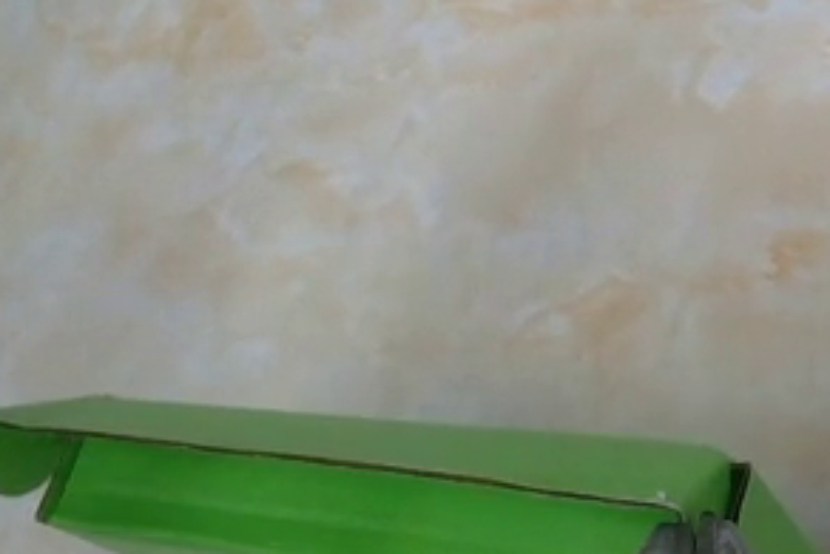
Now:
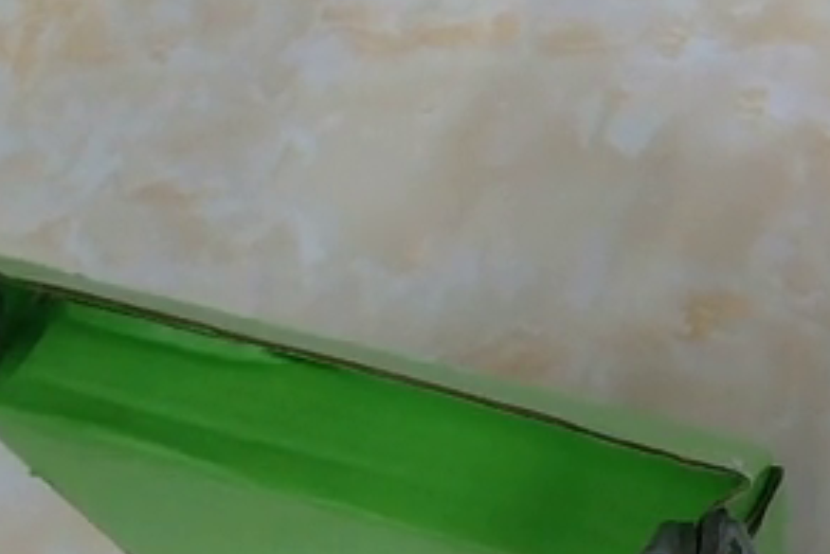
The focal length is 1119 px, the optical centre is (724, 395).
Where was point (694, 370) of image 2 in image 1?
[780, 307]
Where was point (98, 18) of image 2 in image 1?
[246, 17]
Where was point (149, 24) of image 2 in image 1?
[289, 18]
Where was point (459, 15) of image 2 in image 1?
out of view
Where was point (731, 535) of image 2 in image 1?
on the gripper
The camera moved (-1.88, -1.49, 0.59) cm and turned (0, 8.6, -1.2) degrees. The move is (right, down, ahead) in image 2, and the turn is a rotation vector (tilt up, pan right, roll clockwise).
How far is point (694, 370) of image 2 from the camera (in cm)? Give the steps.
Match in image 1: (780, 307)
Lens distortion: small
Without the rotation = (780, 307) rotated by (0, -8.6, 1.2) degrees = (613, 306)
Parallax in x = 613 - 694 = -81 px
Pixels from centre = 613 - 724 = -111 px
Depth = (focal length * move right - pixels from centre * move ahead) / parallax = (1119 * (-1.88) - (-111) * 0.59) / (-81) = (-2103.72 - (-65.49)) / (-81) = -2038.23 / (-81) = 25.2 cm
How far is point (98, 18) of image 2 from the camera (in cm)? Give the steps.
Match in image 1: (246, 17)
Lens distortion: too large to triangulate
Depth: about 32.3 cm
